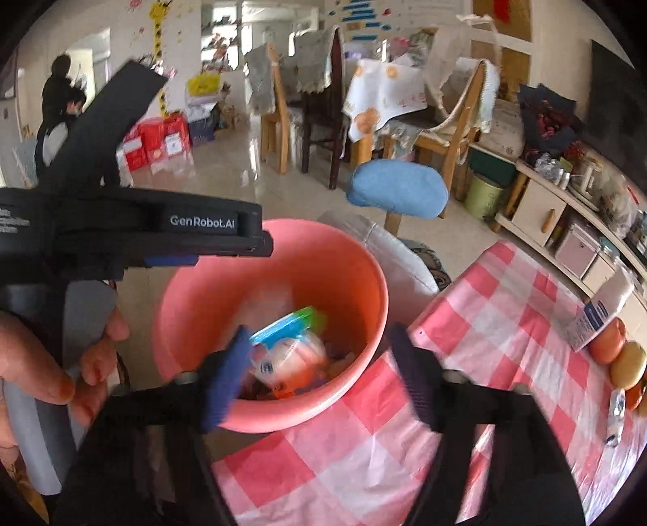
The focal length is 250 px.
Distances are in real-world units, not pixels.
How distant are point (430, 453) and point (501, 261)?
1.048 ft

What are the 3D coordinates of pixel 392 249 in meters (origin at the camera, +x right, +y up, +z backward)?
(0.093, 0.019, -0.309)

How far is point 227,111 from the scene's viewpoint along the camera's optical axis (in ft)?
8.568

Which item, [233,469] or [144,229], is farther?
[233,469]

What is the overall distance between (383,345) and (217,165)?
81.06 inches

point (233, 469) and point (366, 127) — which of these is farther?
point (366, 127)

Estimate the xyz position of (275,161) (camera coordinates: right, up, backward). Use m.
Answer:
(-0.339, 0.794, -1.783)

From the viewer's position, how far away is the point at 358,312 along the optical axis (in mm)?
265

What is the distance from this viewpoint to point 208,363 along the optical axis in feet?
0.279

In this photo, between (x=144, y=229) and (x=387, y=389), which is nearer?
(x=144, y=229)

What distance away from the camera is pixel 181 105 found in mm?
2140

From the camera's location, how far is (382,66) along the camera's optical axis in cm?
84.4

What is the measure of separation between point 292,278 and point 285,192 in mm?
1178

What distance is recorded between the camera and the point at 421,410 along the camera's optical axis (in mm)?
73

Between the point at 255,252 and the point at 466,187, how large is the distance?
160.2 cm

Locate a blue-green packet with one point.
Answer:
(289,324)

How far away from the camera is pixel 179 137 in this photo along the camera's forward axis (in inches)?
83.82

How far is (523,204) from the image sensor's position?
0.945 m
